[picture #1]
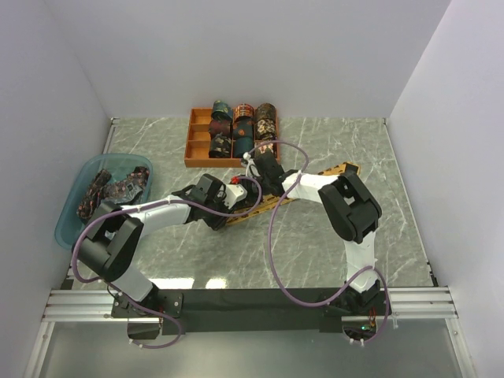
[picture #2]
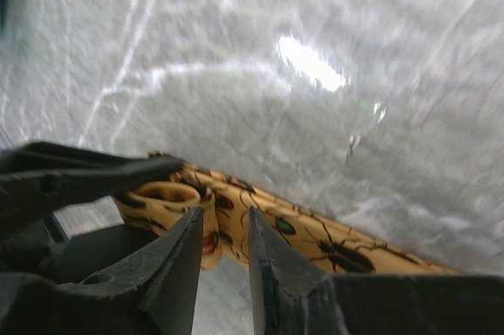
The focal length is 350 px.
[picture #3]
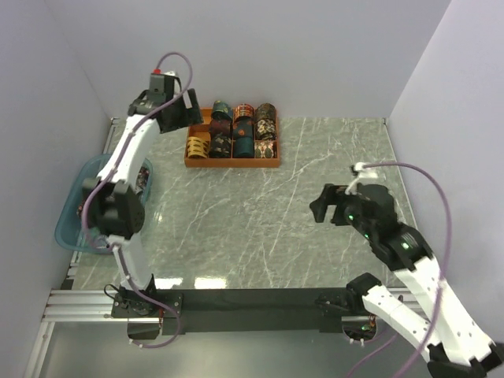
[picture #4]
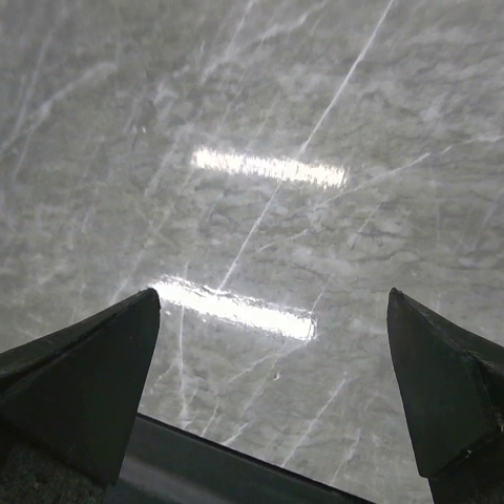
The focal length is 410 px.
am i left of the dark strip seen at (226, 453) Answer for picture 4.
No
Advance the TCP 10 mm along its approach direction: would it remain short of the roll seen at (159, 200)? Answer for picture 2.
Yes
